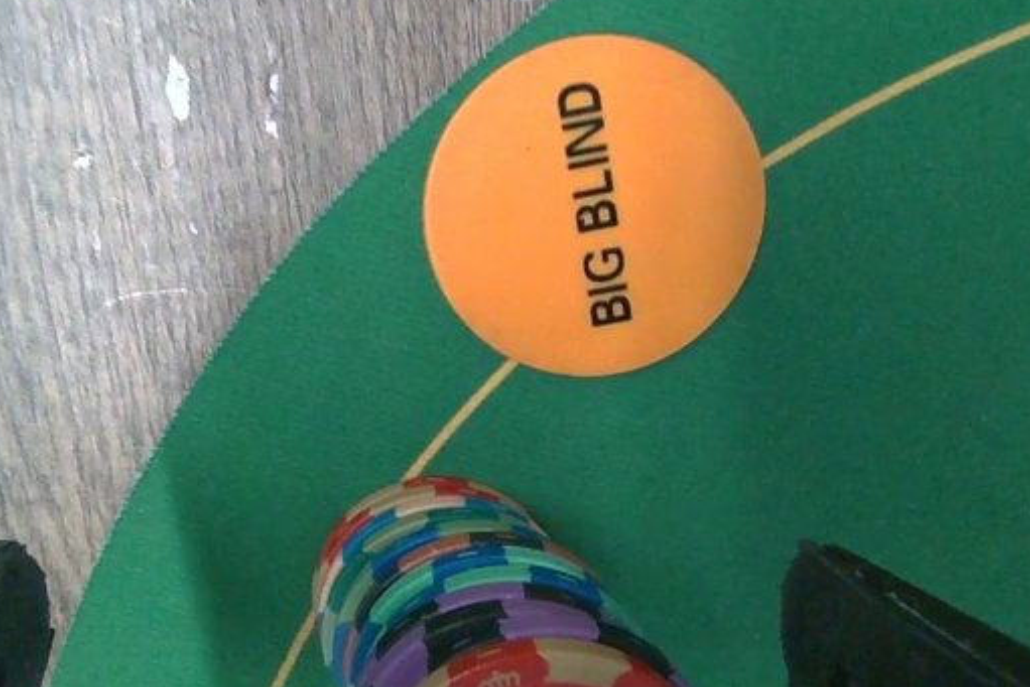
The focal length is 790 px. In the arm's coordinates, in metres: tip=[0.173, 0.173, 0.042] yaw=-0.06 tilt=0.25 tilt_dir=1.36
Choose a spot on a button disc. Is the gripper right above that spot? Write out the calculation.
Button disc: at (595, 204)
Where the gripper would land: (416, 591)
Error right in the image ≈ 0.026 m
Error up in the image ≈ 0.046 m
Image right, in the arm's axes = (cos(yaw), sin(yaw)) = (cos(-0.06), sin(-0.06)) = (0.998, -0.060)
Image up, in the arm's axes = (-sin(yaw), cos(yaw)) = (0.060, 0.998)
Move = error right × image right + error up × image up = 0.026 × (0.998, -0.060) + 0.046 × (0.060, 0.998) = (0.029, 0.044) m
Target = tip + move = (0.173, 0.173) + (0.029, 0.044) = (0.202, 0.217) m
Length of the move = √(0.029² + 0.044²) = 0.053 m
Lined up (within 0.02 m)? 0.053 ≥ 0.02, so no
